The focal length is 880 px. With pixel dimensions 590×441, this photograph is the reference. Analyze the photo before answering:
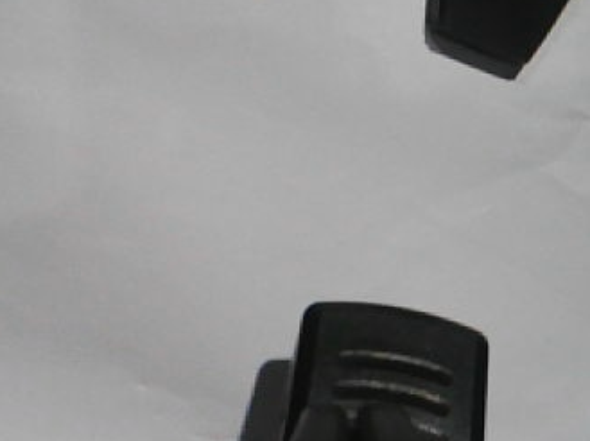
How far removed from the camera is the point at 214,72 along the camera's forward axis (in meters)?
0.237

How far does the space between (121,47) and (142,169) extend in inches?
1.54

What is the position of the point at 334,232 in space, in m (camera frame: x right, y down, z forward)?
(0.009, 0.003, 0.215)

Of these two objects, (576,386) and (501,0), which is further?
(501,0)

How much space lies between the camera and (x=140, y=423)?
189 mm

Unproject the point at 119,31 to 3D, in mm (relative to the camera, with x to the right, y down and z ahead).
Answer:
(-47, -50, 242)

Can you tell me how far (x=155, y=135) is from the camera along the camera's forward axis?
22.6 centimetres

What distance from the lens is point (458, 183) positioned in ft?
0.736

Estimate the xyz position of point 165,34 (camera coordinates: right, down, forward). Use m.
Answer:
(-0.035, -0.050, 0.242)

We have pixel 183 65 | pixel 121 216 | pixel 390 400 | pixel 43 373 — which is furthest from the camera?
pixel 183 65

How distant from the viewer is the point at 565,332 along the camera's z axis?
0.206 metres

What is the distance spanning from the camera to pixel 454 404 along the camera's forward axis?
0.130 metres

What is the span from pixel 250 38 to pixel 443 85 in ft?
0.179

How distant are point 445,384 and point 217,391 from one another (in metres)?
0.074

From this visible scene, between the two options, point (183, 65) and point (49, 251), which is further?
point (183, 65)

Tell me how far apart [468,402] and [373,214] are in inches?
3.64

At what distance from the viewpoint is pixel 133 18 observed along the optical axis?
24.4 centimetres

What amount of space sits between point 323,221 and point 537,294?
0.179 ft

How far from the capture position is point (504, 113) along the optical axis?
9.33 inches

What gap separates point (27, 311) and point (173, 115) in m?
0.062

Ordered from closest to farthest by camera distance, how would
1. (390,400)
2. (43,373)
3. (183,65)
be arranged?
(390,400) < (43,373) < (183,65)

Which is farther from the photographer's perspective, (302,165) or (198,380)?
(302,165)

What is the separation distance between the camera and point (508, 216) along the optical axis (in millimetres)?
221
